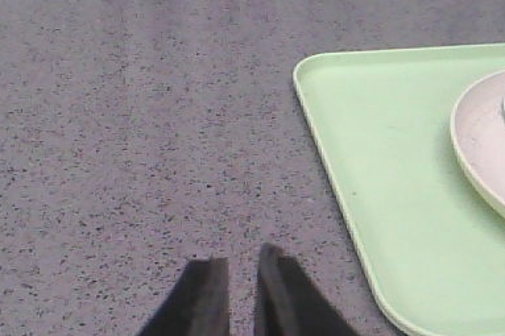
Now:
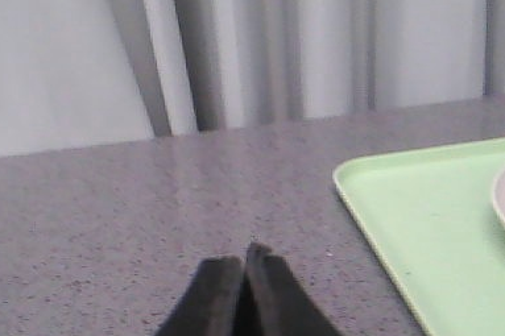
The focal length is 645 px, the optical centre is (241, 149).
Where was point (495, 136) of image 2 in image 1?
[464, 36]
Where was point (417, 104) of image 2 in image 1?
out of view
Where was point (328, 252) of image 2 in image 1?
[277, 160]
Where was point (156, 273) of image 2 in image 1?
[96, 167]
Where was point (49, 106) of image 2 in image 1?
out of view
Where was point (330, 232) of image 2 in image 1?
[281, 137]
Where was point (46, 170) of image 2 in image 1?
out of view
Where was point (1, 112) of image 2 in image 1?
out of view
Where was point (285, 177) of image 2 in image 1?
[242, 63]
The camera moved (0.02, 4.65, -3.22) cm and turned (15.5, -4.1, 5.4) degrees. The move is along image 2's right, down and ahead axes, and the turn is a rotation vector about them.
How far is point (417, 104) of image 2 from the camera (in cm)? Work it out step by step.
In image 1: out of view, so can't triangulate
Depth: about 68.4 cm
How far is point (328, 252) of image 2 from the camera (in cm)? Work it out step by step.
In image 1: (277, 160)
Lens distortion: small
Corrected for the turn = (277, 160) rotated by (-15.5, 4.1, -5.4) degrees = (336, 334)
Shift in y = 334 - 252 = 82 px
Pixels from centre = 334 - 149 = 185 px
Depth = (focal length * move down - pixels from centre * move ahead) / shift = (645 * 4.65 - 185 * (-3.22)) / 82 = (2999.25 - (-595.7)) / 82 = 3594.95 / 82 = 43.8 cm
